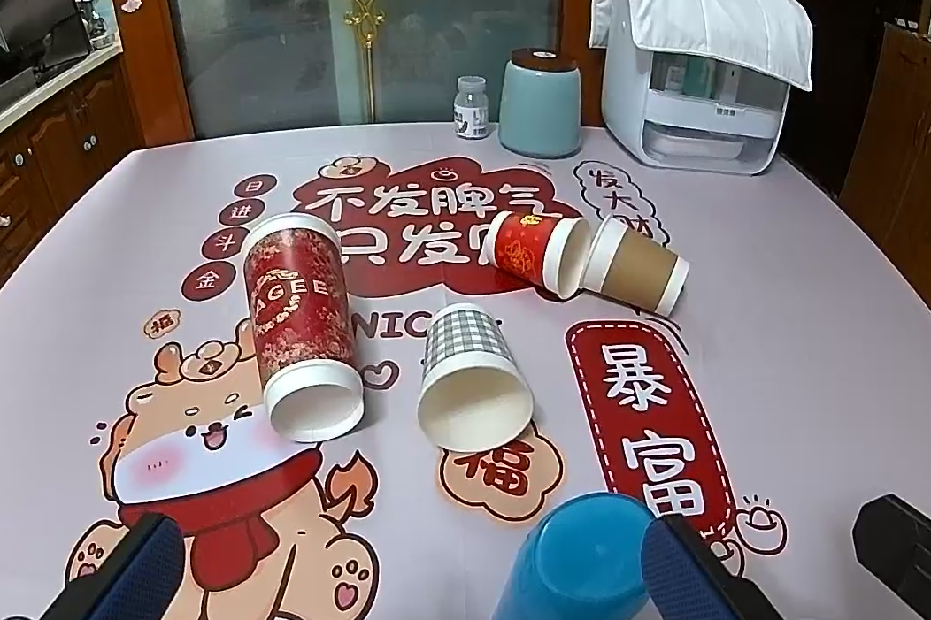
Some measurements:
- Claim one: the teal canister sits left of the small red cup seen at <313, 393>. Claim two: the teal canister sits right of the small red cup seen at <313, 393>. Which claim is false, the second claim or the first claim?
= the first claim
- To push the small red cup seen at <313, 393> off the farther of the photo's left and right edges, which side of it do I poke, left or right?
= left
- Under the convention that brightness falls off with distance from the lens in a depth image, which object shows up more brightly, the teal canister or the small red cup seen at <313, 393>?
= the small red cup
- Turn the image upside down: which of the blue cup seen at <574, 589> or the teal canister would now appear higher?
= the blue cup
